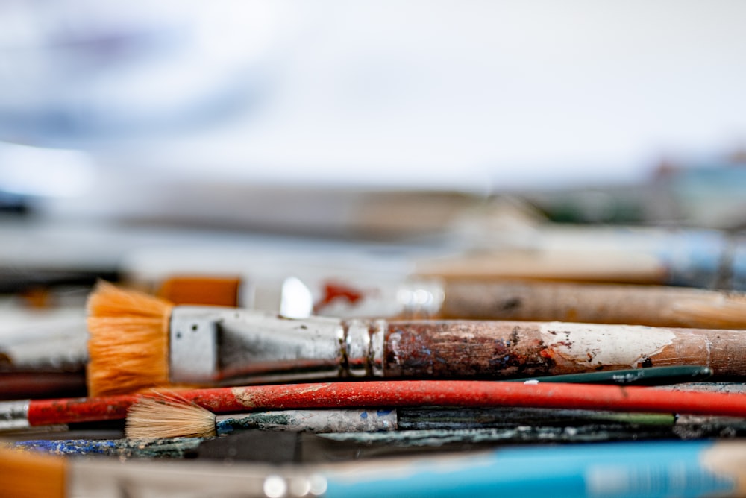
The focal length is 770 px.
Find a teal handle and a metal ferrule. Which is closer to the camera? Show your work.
Teal handle: at (632, 376), depth ≈ 20.0 cm
Metal ferrule: at (269, 347), depth ≈ 22.6 cm
Compare the depths: 20.0 < 22.6
Closer to the camera: teal handle
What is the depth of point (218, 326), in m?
0.225
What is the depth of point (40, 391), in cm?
23.4
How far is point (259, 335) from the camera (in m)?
0.227
